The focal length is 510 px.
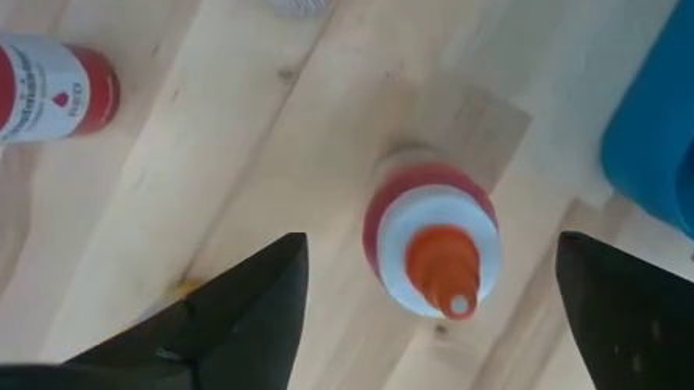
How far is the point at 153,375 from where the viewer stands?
5.7 centimetres

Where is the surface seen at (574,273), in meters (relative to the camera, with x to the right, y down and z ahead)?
(0.045, 0.015, 0.096)

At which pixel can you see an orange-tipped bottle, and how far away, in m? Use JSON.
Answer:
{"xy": [432, 242], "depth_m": 0.102}

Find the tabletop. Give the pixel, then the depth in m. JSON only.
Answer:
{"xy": [212, 208], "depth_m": 0.208}

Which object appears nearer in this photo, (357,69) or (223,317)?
(223,317)

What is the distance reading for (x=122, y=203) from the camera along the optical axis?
21.0 cm

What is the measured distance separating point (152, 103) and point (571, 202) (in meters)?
0.171

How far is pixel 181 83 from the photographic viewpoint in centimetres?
20.1

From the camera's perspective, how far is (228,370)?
0.225 feet

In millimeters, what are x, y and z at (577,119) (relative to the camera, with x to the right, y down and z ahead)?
(92, -30, 192)

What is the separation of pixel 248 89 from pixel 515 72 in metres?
0.104

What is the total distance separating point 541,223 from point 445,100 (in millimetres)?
64

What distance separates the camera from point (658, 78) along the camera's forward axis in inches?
6.62

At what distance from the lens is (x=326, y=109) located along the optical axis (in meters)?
0.199

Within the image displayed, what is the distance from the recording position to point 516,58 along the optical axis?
7.49 inches

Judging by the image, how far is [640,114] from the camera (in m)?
0.170

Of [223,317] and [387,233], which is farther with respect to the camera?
[387,233]

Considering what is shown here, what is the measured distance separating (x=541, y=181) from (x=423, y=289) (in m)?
0.119

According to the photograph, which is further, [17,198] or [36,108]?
[17,198]

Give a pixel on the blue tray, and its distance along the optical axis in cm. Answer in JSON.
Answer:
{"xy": [663, 163], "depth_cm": 14.4}
